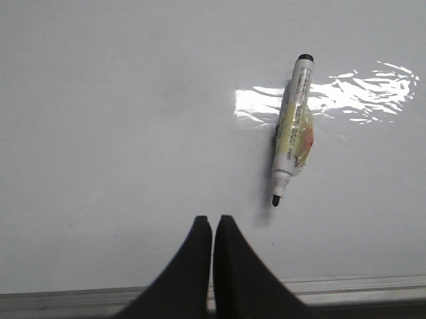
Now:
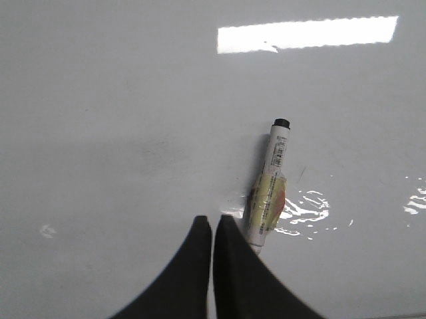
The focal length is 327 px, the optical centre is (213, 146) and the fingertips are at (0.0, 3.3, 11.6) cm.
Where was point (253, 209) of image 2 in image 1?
[279, 138]
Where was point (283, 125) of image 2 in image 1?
[306, 58]
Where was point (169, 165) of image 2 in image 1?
[190, 106]
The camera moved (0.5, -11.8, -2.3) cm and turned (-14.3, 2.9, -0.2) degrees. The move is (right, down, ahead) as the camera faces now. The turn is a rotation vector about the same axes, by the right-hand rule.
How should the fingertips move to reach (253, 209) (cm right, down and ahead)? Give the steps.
Match in image 1: (279, 138)
Lens distortion: small
Corrected for the turn = (279, 138) rotated by (14.3, -2.9, 0.2) degrees = (264, 55)
Parallax in y = 55 - 209 = -154 px
Pixels from centre = 55 - 146 = -91 px
Depth = (focal length * move down - pixels from centre * move ahead) / parallax = (327 * (-11.8) - (-91) * (-2.3)) / (-154) = (-3858.6 - 209.3) / (-154) = -4067.9 / (-154) = 26.4 cm
Right of the camera = (x - centre x) * depth / focal length = (253 - 213) * 26.4 / 327 = 3.2 cm
Down from the camera = (y - centre y) * depth / focal length = (209 - 146) * 26.4 / 327 = 5.1 cm
From the fingertips = (right, down, depth) - fingertips = (3.2, 5.1, 26.4) - (0.0, 3.3, 11.6) = (3.2, 1.8, 14.8) cm
Would closing now pinch that exact spot? no
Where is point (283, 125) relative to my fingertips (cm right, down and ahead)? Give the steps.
Match in image 1: (306, 58)
Lens distortion: small
Corrected for the turn = (306, 58) rotated by (14.3, -2.9, 0.2) degrees = (298, -36)
Parallax in y = -36 - 125 = -161 px
Pixels from centre = -36 - 146 = -182 px
Depth = (focal length * move down - pixels from centre * move ahead) / parallax = (327 * (-11.8) - (-182) * (-2.3)) / (-161) = (-3858.6 - 418.6) / (-161) = -4277.2 / (-161) = 26.6 cm
Right of the camera = (x - centre x) * depth / focal length = (283 - 213) * 26.6 / 327 = 5.7 cm
Down from the camera = (y - centre y) * depth / focal length = (125 - 146) * 26.6 / 327 = -1.7 cm
From the fingertips = (right, down, depth) - fingertips = (5.7, -1.7, 26.6) - (0.0, 3.3, 11.6) = (5.7, -5.0, 15.0) cm
Would closing now pinch that exact spot? no
